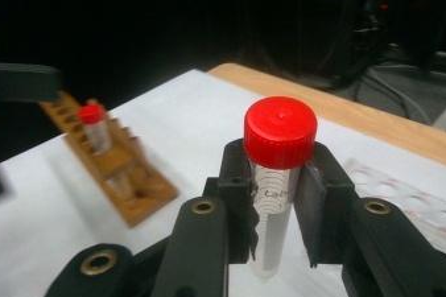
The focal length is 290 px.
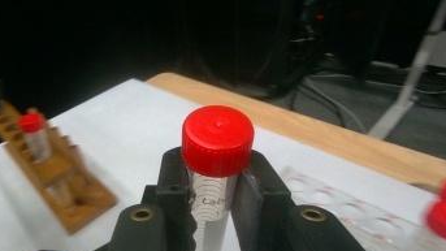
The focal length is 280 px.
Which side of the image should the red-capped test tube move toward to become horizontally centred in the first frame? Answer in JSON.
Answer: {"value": "right"}
